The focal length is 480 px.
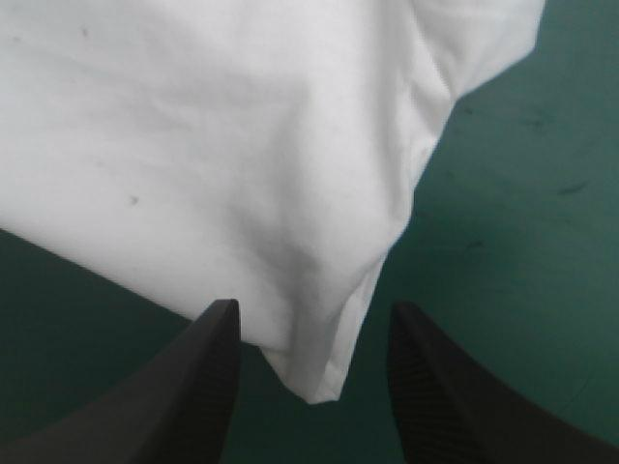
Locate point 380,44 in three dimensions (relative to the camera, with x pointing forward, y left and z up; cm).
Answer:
(13.0, -2.0, 4.5)

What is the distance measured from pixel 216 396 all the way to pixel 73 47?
0.365 feet

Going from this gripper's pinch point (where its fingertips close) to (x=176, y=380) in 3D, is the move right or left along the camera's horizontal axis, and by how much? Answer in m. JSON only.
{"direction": "left", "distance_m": 0.024}

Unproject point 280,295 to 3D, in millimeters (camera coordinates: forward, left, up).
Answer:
(152, 9, -27)

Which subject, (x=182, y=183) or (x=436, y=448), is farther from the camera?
(x=182, y=183)

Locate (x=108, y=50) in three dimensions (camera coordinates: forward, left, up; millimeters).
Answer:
(143, 59, 47)

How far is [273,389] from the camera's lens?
0.165 meters

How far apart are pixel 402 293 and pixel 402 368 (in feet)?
0.157

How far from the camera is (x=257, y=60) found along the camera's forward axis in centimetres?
13.5

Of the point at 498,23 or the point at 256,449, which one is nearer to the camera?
the point at 498,23

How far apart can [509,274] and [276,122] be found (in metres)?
0.084

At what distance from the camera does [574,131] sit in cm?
13.6

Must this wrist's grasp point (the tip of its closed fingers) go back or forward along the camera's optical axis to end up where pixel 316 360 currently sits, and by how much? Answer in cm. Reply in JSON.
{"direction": "forward", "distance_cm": 3.0}

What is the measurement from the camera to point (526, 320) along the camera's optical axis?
149 mm

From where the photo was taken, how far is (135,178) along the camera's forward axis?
0.151 meters

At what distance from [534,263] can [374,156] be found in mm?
59

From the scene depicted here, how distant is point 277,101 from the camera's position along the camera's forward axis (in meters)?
0.138

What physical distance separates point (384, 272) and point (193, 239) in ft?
0.202

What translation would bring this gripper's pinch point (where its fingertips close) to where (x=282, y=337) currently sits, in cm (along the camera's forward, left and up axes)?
(3.2, 1.0, -0.9)

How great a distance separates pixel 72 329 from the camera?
169 millimetres

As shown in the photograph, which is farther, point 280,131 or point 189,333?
point 280,131

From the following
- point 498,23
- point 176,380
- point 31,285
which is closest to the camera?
point 176,380

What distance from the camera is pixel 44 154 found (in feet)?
0.500

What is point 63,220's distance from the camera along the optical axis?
0.506ft

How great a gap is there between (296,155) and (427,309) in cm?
6.5

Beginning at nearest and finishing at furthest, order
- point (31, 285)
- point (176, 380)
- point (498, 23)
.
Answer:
point (176, 380) < point (498, 23) < point (31, 285)

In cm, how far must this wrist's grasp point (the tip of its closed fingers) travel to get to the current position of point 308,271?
2.6
